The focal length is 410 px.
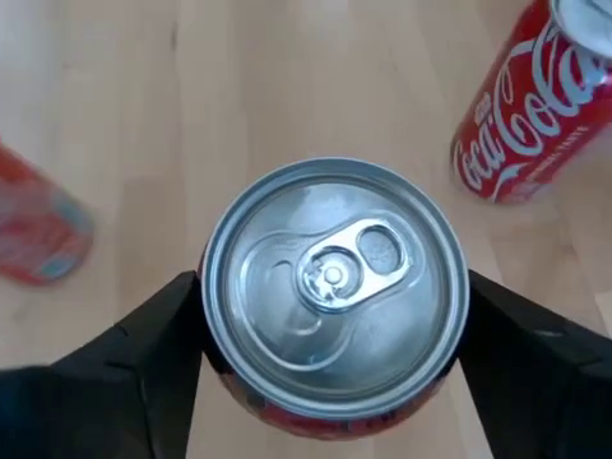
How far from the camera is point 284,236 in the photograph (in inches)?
3.58

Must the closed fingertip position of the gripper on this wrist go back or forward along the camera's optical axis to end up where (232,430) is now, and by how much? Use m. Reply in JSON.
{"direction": "forward", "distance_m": 0.119}

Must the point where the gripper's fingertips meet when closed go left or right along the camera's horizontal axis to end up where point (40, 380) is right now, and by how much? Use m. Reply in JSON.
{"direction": "left", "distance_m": 0.034}

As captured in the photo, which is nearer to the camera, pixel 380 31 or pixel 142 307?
pixel 142 307

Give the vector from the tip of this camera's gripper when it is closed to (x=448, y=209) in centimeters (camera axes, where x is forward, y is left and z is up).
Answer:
(16.1, -8.5, 3.1)

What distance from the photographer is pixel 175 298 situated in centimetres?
8.7

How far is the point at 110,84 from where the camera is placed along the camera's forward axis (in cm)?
31.5

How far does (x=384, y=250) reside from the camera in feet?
0.297

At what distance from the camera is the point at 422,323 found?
8.6 cm

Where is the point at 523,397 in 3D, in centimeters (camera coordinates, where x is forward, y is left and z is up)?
(7.9, -4.1, -3.2)

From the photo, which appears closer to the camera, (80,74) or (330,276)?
(330,276)

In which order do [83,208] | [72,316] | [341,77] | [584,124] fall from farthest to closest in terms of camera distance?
[341,77], [83,208], [72,316], [584,124]

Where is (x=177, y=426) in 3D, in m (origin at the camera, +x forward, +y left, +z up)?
(0.085, 0.027, -0.041)

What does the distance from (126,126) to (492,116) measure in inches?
9.59

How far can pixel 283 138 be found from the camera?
0.962ft

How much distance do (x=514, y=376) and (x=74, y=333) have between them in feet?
0.825

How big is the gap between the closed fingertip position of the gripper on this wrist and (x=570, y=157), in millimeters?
165

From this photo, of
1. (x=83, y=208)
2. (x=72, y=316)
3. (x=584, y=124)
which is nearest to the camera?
(x=584, y=124)

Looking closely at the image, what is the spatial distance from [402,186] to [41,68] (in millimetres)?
349

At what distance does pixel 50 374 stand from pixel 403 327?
6.3 cm

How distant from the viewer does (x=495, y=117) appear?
209mm

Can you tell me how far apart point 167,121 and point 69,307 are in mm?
145

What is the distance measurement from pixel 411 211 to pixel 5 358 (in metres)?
0.271

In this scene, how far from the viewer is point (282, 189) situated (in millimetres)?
95

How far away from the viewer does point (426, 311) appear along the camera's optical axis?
0.087 m

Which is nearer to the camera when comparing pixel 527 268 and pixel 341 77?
pixel 527 268

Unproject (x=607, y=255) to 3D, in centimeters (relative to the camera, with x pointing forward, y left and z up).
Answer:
(25.8, -18.2, -1.6)
